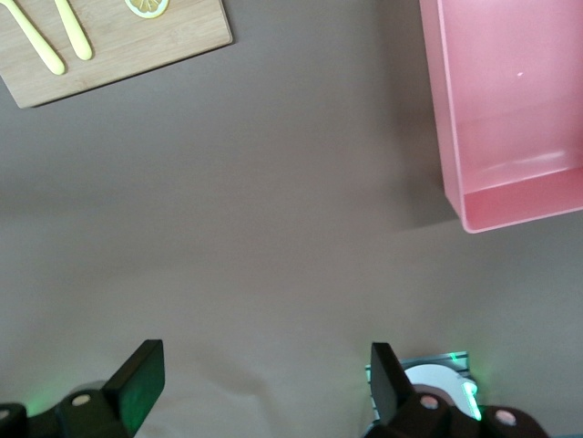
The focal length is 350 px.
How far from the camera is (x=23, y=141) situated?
0.543 m

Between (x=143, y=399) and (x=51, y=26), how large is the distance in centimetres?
53.3

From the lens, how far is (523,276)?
588 millimetres

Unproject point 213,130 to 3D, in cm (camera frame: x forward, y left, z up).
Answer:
(51.9, 11.8, 13.2)

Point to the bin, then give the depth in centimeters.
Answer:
(509,100), 47.9 centimeters

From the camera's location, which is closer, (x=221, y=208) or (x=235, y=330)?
(x=221, y=208)

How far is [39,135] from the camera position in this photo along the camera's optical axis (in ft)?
1.762

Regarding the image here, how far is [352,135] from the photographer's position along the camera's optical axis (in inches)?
20.08

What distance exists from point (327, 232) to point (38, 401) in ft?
2.549

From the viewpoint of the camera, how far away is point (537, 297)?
60.5 cm

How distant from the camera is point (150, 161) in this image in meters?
0.543

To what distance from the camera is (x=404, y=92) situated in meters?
0.482

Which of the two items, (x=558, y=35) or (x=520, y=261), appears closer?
(x=558, y=35)

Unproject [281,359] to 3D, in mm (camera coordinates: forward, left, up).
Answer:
(699, 24, -277)

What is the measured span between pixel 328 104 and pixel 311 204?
154mm

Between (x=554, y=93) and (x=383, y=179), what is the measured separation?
25.0cm

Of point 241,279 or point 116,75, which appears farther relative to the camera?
point 241,279

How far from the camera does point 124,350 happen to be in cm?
71.3
